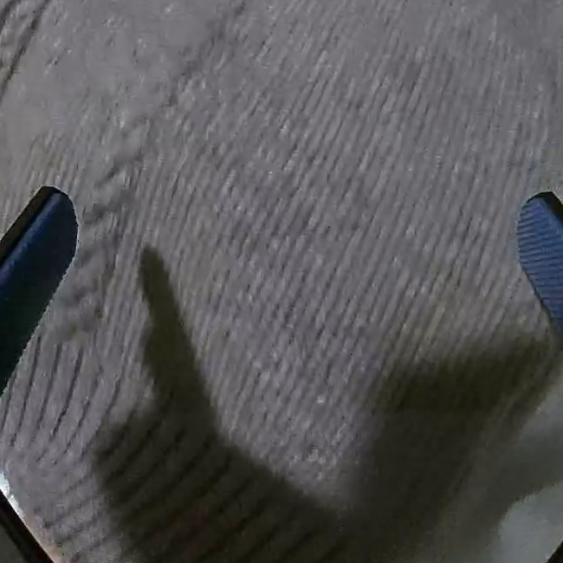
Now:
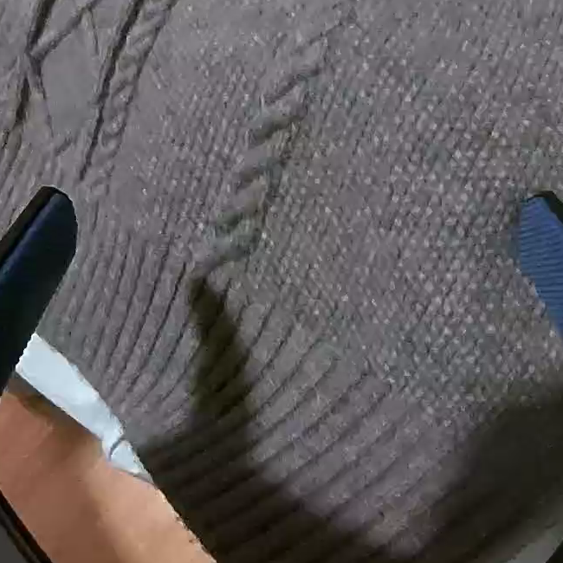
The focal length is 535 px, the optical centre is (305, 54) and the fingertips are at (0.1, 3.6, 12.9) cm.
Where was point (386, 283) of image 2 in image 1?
[218, 359]
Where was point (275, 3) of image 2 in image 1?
[101, 82]
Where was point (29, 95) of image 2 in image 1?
out of view
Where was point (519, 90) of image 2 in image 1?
[337, 174]
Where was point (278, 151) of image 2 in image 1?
[110, 231]
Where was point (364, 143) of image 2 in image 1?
[187, 228]
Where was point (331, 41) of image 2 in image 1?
[153, 123]
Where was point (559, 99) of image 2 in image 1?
[378, 182]
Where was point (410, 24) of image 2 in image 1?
[232, 105]
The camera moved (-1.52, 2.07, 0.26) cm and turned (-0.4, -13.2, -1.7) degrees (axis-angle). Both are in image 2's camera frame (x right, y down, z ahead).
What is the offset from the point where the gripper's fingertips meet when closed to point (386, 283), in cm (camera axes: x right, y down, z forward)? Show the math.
Match in image 1: (218, 359)
Lens distortion: too large to triangulate
Estimated depth: about 11.2 cm
Right of the camera: about 1.8 cm
Down from the camera: about 5.2 cm
Offset = (right, down, depth) - fingertips = (1.8, 5.2, 11.2) - (0.1, 3.6, 12.9) = (1.7, 1.6, -1.7) cm
Would closing now pinch that exact spot? maybe
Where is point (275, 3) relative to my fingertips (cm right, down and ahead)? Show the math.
Match in image 1: (101, 82)
Lens distortion: small
Without the rotation = (101, 82) rotated by (0.4, 13.2, 1.7) degrees = (232, 73)
Parallax in y = 73 - 3 = 70 px
Pixels from centre = 73 - 54 = 19 px
Depth = (focal length * move down - pixels from centre * move ahead) / parallax = (535 * 2.07 - 19 * 0.26) / 70 = (1107.45 - 4.94) / 70 = 1102.51 / 70 = 15.8 cm
Right of the camera = (x - centre x) * depth / focal length = (275 - 305) * 15.8 / 535 = -0.9 cm
Down from the camera = (y - centre y) * depth / focal length = (3 - 54) * 15.8 / 535 = -1.5 cm
Offset = (right, down, depth) - fingertips = (-0.9, -1.5, 15.8) - (0.1, 3.6, 12.9) = (-1.0, -5.1, 2.9) cm
Would closing now pinch that exact spot? no
